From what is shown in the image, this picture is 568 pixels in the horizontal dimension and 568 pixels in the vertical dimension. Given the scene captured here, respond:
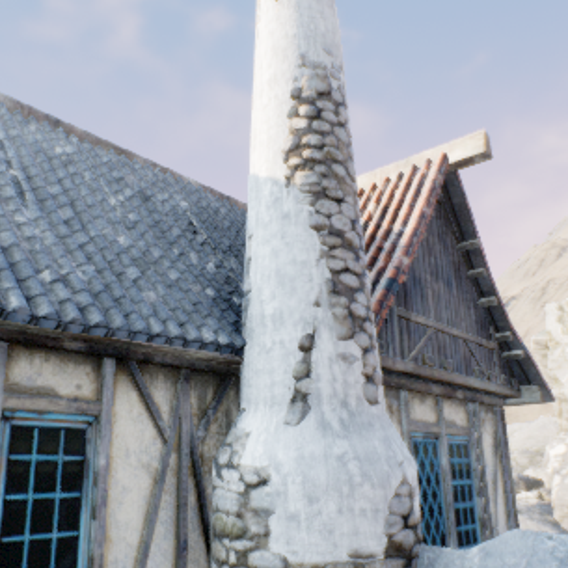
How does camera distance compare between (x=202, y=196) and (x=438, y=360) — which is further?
(x=202, y=196)

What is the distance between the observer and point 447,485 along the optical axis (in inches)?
273

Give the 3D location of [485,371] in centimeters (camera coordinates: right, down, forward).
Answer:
(262, 116, 813)

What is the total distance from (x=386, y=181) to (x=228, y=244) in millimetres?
2455

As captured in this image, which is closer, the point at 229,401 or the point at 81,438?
the point at 81,438

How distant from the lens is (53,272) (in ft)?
13.4

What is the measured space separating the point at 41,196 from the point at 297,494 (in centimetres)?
334

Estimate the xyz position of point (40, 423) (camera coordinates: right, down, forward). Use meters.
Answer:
(-1.68, 0.96, 3.94)

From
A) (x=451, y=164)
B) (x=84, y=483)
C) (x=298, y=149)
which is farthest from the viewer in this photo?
(x=451, y=164)

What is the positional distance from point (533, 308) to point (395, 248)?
3119 inches

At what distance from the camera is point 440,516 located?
673 cm

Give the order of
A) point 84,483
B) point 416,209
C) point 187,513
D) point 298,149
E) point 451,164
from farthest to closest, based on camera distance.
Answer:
point 451,164
point 416,209
point 298,149
point 187,513
point 84,483

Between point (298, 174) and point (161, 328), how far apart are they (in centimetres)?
188

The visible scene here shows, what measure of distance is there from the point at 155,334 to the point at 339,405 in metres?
1.52

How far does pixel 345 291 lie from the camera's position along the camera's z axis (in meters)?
4.96

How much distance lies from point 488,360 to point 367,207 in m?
2.66

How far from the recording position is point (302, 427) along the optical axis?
14.7ft

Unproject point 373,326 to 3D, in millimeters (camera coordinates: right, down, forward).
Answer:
(743, 369, 5169)

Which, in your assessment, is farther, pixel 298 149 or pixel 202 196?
pixel 202 196

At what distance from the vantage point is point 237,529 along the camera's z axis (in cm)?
429

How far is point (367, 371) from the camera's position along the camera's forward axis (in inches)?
192

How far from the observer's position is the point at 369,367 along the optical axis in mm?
4909

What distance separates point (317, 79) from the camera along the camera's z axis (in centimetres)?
563
